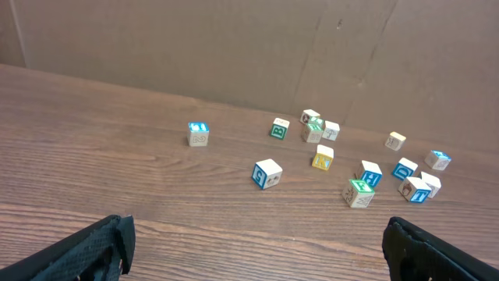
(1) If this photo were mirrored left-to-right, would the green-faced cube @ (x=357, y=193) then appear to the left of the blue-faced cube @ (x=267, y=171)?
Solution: yes
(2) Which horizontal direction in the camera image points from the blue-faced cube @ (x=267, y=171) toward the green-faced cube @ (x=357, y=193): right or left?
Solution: right
